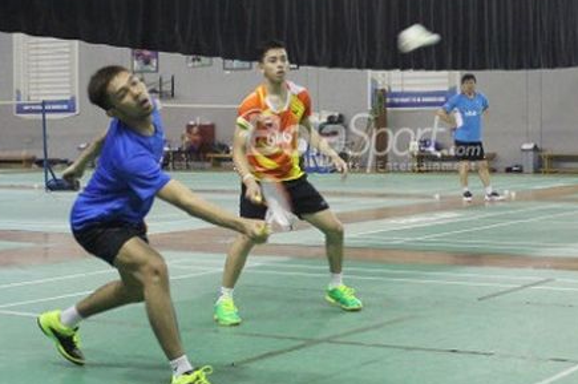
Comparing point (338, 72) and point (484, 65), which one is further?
point (338, 72)

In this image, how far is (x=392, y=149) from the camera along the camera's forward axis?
107 feet

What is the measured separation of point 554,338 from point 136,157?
3.06m

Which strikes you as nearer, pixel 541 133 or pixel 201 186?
pixel 201 186

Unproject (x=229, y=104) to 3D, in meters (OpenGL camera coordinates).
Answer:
(-2.01, 2.96, -35.97)

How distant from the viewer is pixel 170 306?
572 cm

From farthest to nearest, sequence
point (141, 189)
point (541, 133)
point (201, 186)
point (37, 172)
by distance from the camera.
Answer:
point (37, 172) > point (541, 133) > point (201, 186) > point (141, 189)

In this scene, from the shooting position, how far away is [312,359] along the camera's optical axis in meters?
6.54

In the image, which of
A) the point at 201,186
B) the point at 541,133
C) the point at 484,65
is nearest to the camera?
the point at 484,65

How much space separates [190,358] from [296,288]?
9.48 feet

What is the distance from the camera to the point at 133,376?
20.5ft

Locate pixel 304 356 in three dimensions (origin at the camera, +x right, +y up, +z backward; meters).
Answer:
(0.10, -1.02, -6.63)

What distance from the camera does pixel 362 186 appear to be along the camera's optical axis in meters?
24.6

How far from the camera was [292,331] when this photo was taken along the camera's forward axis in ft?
24.6

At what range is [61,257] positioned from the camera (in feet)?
39.7

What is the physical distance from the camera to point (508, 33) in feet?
53.9

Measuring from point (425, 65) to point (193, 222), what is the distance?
4412mm

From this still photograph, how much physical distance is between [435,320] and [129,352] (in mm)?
2257

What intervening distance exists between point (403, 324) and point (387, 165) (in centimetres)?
2501

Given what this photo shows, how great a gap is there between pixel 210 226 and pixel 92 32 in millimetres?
6035

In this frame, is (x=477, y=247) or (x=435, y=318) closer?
(x=435, y=318)

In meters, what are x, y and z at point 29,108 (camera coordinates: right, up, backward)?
(-9.65, 3.13, -40.26)

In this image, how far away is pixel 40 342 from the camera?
24.1 feet
